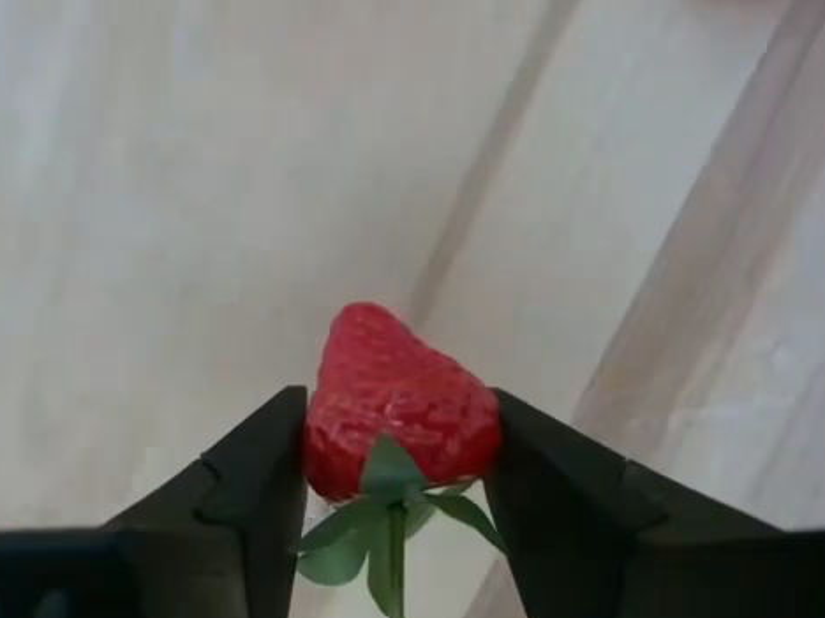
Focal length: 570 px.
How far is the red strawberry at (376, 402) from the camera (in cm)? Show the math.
Real size: about 3.0 cm
Edge pixels: (311, 402), (496, 402)
Size in pixels = 496 - 311 = 185 px
Depth = focal length * real size / size in pixels = 570 * 3.0 / 185 = 9.2 cm
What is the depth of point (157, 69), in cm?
13.0
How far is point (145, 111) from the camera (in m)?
0.132
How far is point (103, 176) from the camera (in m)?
0.135
